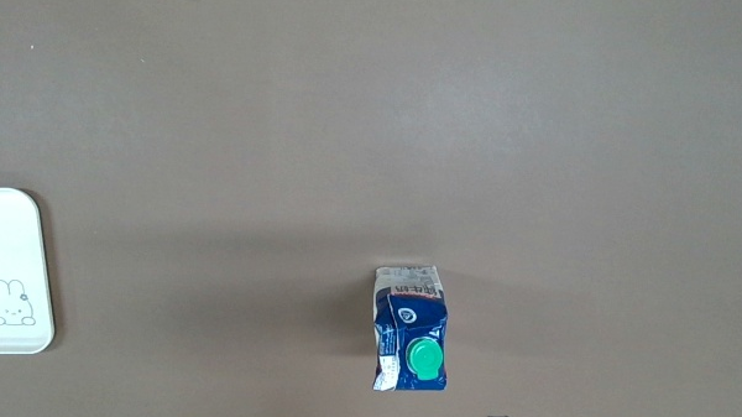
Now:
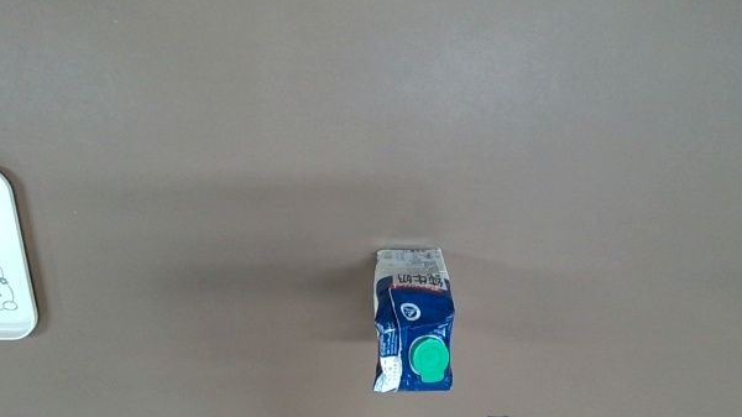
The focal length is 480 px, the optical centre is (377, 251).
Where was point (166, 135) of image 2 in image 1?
[183, 161]
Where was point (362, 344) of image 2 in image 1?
[362, 358]
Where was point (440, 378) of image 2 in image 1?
[435, 376]
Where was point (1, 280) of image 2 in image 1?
[22, 296]
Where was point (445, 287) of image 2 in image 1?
[439, 296]
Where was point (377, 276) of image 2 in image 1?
[376, 289]
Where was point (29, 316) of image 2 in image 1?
[46, 331]
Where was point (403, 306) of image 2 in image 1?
[401, 310]
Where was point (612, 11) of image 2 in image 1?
[585, 53]
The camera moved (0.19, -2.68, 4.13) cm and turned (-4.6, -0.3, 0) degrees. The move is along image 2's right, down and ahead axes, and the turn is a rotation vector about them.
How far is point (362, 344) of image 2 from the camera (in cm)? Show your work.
Same point in image 1: (362, 358)
Lens distortion: small
Without the rotation = (362, 358) rotated by (4.6, 0.3, 0) degrees = (365, 318)
Parallax in y = 318 − 344 = -26 px
Pixels from centre = 318 − 251 = 67 px
Depth = (focal length × move down − pixels from centre × move ahead) ÷ parallax = (480 × (-2.68) − 67 × 4.13) ÷ (-26) = (-1286.4 − 276.71) ÷ (-26) = -1563.11 ÷ (-26) = 60.1 cm
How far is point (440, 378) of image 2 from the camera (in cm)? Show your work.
Same point in image 1: (435, 376)
Lens distortion: small
Without the rotation = (435, 376) rotated by (4.6, 0.3, 0) degrees = (437, 336)
Parallax in y = 336 − 378 = -42 px
Pixels from centre = 336 − 251 = 85 px
Depth = (focal length × move down − pixels from centre × move ahead) ÷ parallax = (480 × (-2.68) − 85 × 4.13) ÷ (-42) = (-1286.4 − 351.05) ÷ (-42) = -1637.45 ÷ (-42) = 39.0 cm
